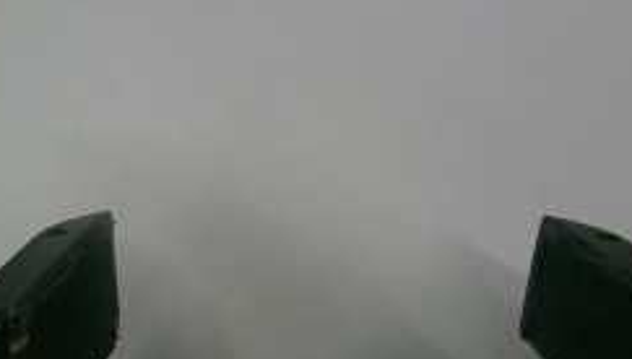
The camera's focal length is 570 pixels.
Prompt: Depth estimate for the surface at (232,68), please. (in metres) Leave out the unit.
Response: 0.175

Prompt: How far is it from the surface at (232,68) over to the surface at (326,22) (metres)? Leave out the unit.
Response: 0.040

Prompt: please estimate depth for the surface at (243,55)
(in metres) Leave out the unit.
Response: 0.180

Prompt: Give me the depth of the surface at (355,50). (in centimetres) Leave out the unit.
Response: 18.9

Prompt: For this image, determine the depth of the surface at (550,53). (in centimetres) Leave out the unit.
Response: 20.1

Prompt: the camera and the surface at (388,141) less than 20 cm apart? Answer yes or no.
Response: Yes

